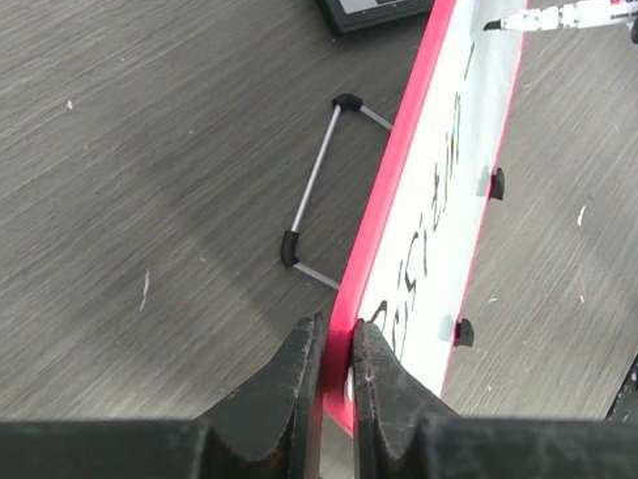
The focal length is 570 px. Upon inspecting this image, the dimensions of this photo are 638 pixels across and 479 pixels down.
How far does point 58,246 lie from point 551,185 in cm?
45.7

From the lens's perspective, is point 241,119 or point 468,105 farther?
point 241,119

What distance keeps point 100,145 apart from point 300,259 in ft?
0.499

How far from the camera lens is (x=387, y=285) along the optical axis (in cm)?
16.5

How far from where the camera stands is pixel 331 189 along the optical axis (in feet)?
1.437

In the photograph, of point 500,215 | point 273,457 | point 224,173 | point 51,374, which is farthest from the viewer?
point 500,215

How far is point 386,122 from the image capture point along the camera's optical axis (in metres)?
0.477

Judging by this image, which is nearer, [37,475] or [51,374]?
[37,475]

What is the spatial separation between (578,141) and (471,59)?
443mm

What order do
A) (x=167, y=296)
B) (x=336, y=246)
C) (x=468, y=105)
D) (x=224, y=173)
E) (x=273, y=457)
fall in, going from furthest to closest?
(x=336, y=246) > (x=224, y=173) > (x=167, y=296) > (x=468, y=105) > (x=273, y=457)

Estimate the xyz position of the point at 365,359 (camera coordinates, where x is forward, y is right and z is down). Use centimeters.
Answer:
(11.1, 0.9, 2.4)

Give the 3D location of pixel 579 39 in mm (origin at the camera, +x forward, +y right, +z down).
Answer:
(649, 303, -231)

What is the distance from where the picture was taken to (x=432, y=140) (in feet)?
0.609

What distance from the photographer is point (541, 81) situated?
59.5 cm

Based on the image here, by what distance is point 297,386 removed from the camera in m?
0.097

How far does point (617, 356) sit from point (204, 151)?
18.02 inches

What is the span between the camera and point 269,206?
410 mm

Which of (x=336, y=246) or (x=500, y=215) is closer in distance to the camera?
(x=336, y=246)

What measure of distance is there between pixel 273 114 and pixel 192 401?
0.213 metres

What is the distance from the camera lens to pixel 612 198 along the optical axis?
0.616 metres

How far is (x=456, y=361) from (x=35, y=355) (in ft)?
1.016

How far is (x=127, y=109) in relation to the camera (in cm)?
37.6

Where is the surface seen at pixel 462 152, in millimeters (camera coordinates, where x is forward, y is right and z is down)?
(247, 63, -38)
